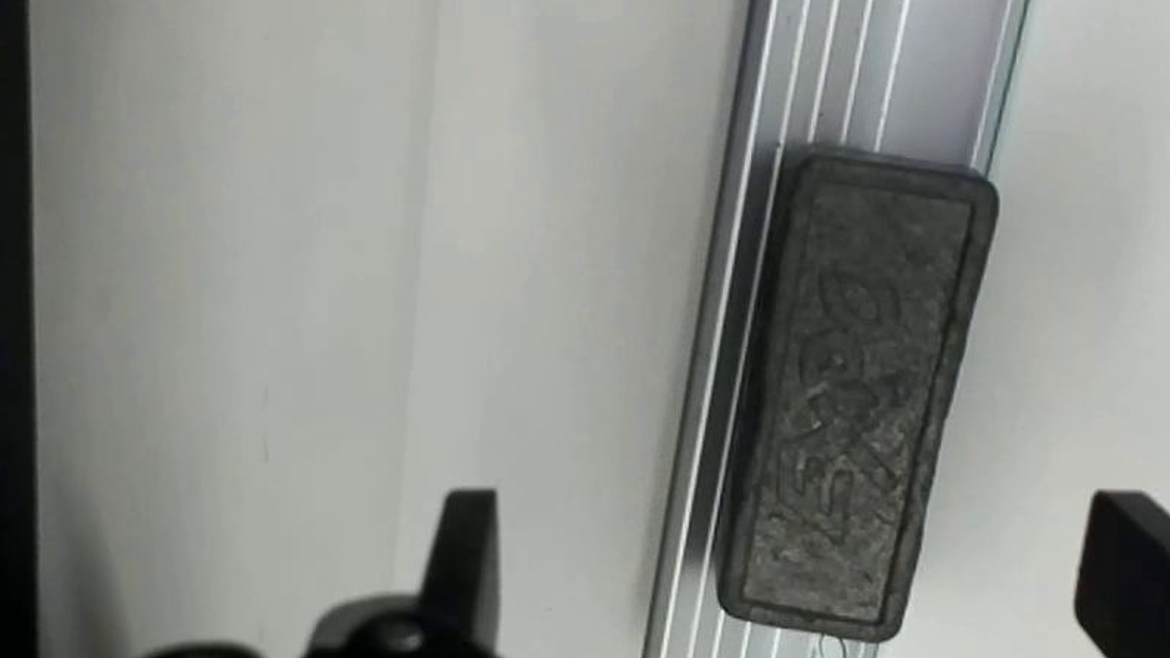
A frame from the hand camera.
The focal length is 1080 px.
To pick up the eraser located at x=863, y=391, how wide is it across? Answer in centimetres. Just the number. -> 5.3
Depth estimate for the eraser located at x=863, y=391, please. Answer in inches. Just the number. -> 11.2
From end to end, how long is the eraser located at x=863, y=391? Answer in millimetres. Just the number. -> 128
